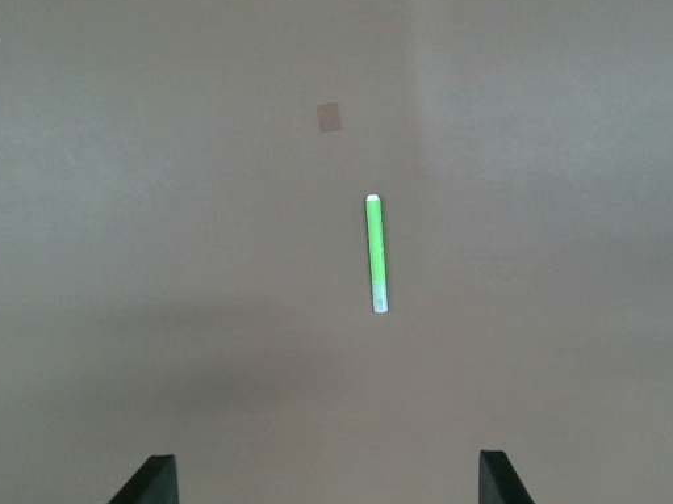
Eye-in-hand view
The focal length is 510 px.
Need depth of the spot at pixel (376,387) from the camera. In m, please. Leave out the unit.
0.589
Need depth of the spot at pixel (193,200) from the camera. In m, please. Leave out the unit.
0.586
Need depth of the spot at pixel (159,469) from the camera. In m, please. Leave out the unit.
0.140
Need depth of the spot at pixel (455,372) from the camera. In m, please. Leave out the unit.
0.580
Need depth of the spot at pixel (615,319) from the camera. In m, please. Leave out the unit.
0.562
Need depth of the spot at pixel (117,71) from the camera. In m, please. Leave out the unit.
0.579
